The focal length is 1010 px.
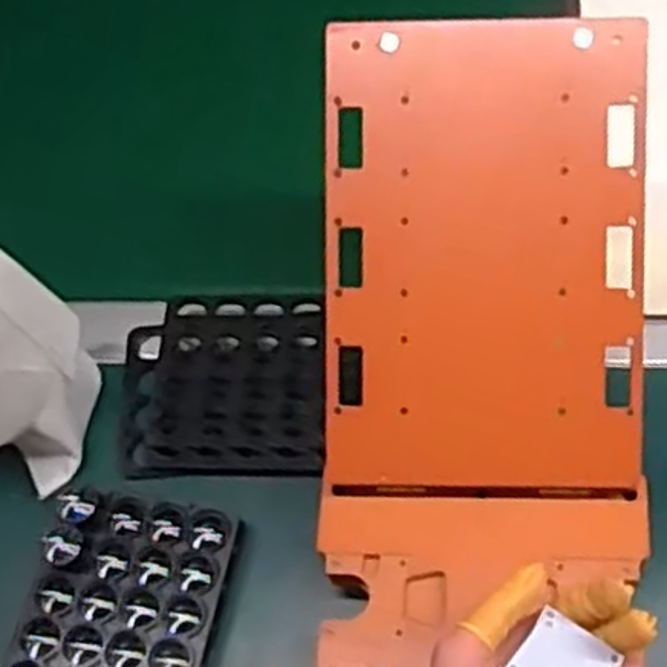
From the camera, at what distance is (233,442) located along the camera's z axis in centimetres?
57.7

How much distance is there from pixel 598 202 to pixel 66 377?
0.301 m

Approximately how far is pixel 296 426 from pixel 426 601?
0.455 ft

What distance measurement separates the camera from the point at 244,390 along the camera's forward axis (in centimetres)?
59.2

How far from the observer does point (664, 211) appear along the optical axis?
61.4cm

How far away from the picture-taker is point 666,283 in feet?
1.954

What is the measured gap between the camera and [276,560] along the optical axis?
549 millimetres

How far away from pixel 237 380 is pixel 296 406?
37 mm

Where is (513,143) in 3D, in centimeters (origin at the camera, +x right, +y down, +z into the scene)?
(9.0, -9.4, 51.0)

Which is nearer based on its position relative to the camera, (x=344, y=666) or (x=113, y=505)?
(x=344, y=666)

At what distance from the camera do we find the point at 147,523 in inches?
21.73

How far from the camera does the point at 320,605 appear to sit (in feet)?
1.747

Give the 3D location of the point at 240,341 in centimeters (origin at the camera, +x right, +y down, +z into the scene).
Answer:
(-5.4, 0.6, 61.2)

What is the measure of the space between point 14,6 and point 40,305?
478 mm

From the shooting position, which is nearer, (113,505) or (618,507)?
(618,507)

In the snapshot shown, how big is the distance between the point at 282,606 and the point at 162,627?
0.063 metres

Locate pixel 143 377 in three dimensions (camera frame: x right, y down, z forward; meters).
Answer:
(-0.112, 0.027, 0.610)

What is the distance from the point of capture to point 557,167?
0.506 m

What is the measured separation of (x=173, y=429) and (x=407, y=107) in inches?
8.72

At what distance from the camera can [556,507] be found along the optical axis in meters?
0.500
